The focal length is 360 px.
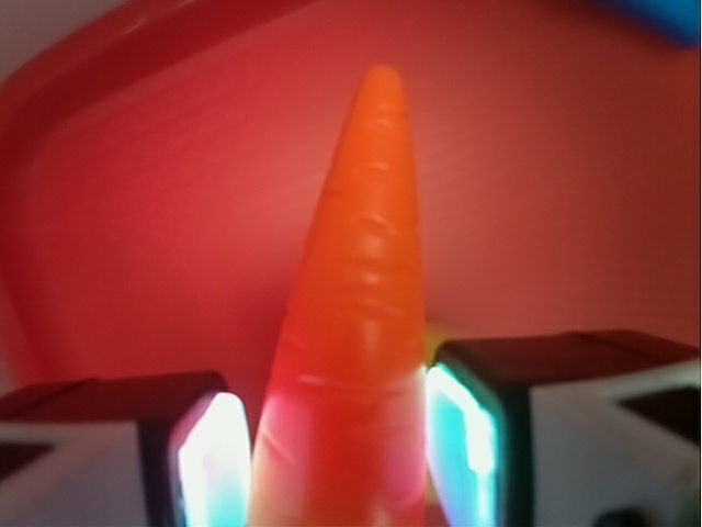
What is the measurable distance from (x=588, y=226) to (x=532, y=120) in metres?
0.05

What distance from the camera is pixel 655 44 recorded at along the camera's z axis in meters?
0.13

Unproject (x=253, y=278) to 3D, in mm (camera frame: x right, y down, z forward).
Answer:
(-31, 4, 140)

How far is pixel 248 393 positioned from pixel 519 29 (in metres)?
0.18

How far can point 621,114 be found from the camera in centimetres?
13.7

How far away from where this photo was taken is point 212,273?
13.9cm

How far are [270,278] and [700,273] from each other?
0.624 feet

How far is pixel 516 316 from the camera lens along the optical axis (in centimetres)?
14.5

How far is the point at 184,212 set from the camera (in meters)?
0.14

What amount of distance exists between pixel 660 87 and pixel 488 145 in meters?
0.08

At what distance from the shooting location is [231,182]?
0.14 meters

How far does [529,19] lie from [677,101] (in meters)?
0.08

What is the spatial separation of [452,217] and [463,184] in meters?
0.01

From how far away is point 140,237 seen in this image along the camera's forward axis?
0.447 ft

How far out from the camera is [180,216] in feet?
0.45

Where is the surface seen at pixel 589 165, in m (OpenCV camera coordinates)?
(0.103, -0.042, 0.139)

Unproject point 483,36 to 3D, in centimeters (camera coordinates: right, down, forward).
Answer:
(5.7, -8.8, 13.1)

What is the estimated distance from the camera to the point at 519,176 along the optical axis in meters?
0.14
